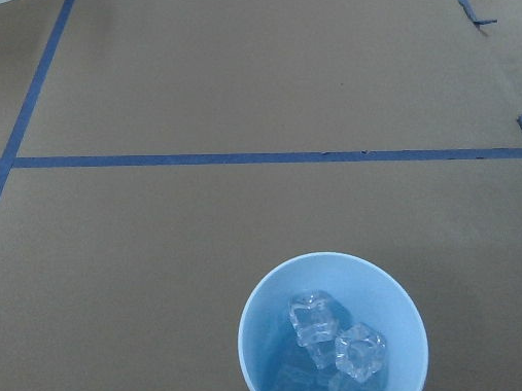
**Question:** narrower than 5 centimetres, the ice at (361, 344)? (Y/N)
**Answer:** Y.

